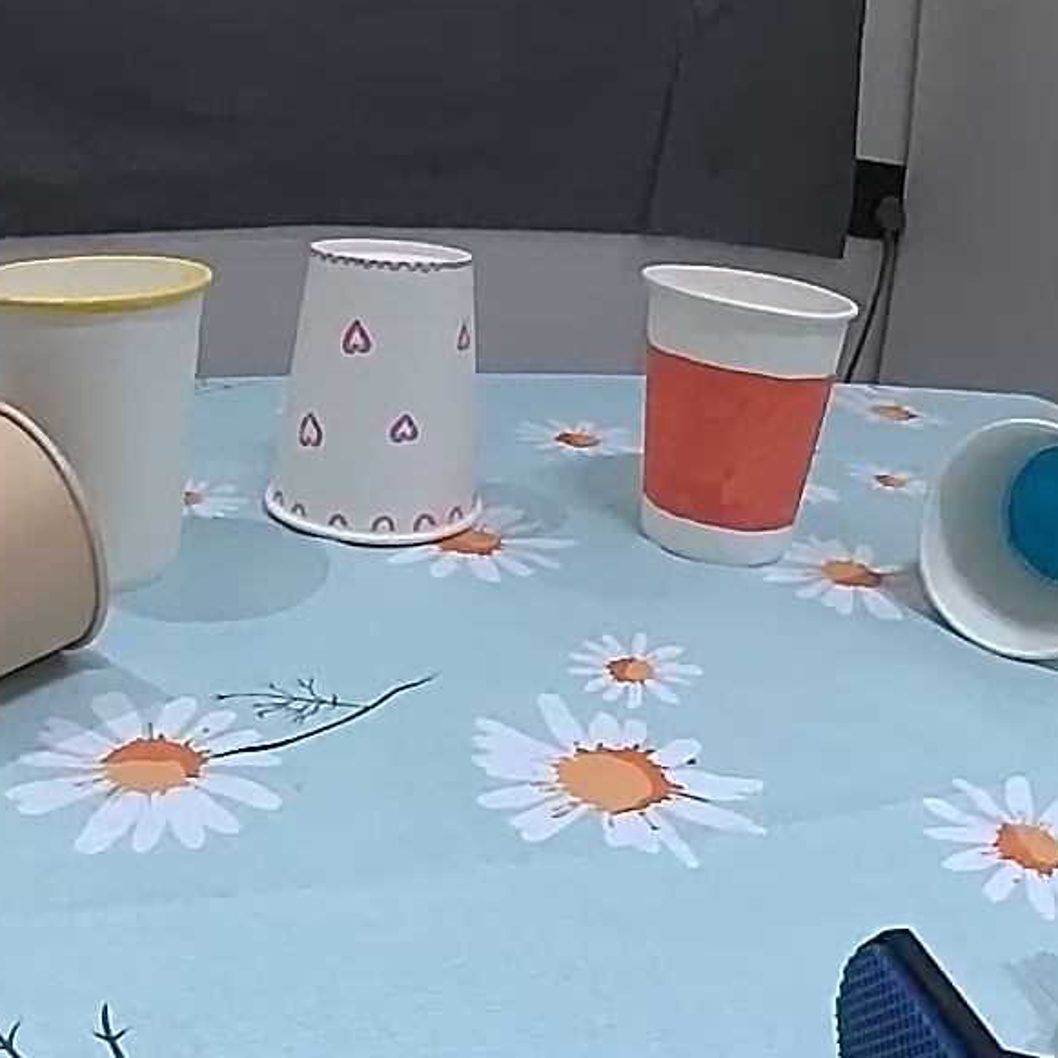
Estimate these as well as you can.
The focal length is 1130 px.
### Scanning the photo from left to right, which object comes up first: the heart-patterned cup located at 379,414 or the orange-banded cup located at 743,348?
The heart-patterned cup.

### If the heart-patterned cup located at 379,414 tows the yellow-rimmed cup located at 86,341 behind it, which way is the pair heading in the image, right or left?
Right.

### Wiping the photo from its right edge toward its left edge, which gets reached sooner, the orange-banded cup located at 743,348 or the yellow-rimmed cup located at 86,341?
The orange-banded cup.

